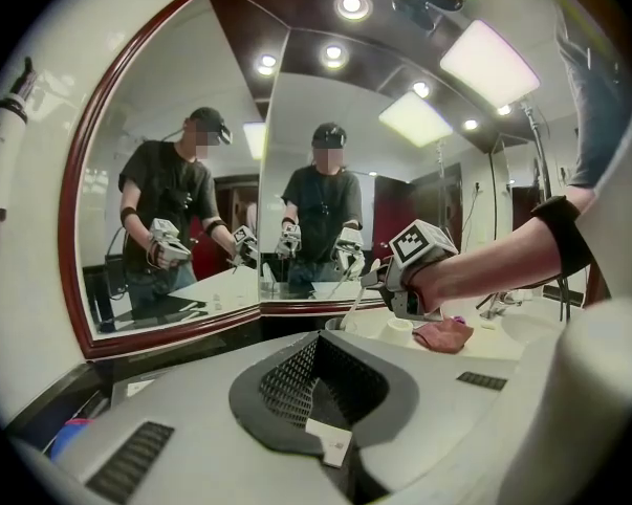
Estimate the real-world distance between point <238, 307> and point <357, 332>.
[a] 134.1 cm
[b] 53.6 cm
[c] 33.9 cm
[d] 84.8 cm
-> [c]
Figure out whether point <238, 307> or point <427, 273> is nearer the camera.
[a] point <427, 273>
[b] point <238, 307>
-> [a]
Say the depth of point <255, 293>.
[a] 128.8 cm
[b] 69.0 cm
[c] 240.4 cm
[d] 37.0 cm
-> [d]
Could you work out the distance between point <427, 273> and point <282, 388>?
[a] 139.2 cm
[b] 78.2 cm
[c] 43.9 cm
[d] 24.7 cm
-> [d]
Which sits in front relative to the camera, point <282, 388> or point <184, 354>?
[a] point <282, 388>
[b] point <184, 354>
-> [a]
What distance is point <443, 337> from the camera at?
[a] 78.5 cm
[b] 168.6 cm
[c] 36.5 cm
[d] 17.0 cm
-> [c]
